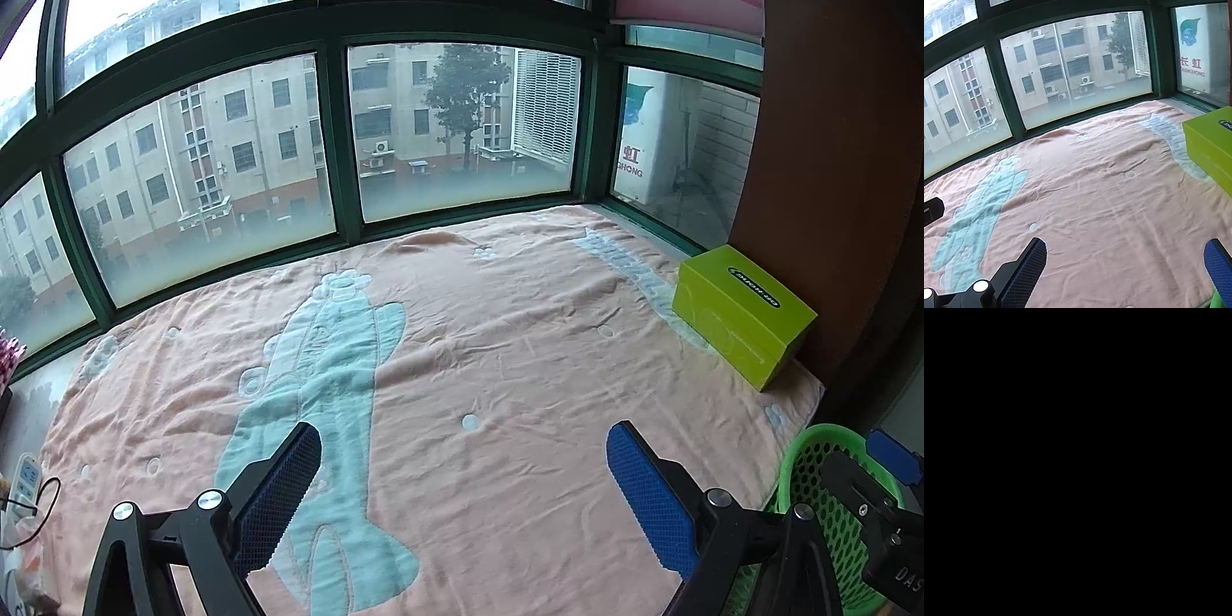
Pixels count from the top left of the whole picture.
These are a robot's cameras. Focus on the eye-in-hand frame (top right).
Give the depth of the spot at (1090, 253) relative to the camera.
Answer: 31.9 cm
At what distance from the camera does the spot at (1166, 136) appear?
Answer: 57.7 cm
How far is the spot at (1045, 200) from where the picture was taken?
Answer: 47.3 cm
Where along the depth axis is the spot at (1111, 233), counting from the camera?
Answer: 34.2 cm
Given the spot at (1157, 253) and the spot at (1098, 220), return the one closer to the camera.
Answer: The spot at (1157, 253)
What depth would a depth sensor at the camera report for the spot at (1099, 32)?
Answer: 75.3 cm
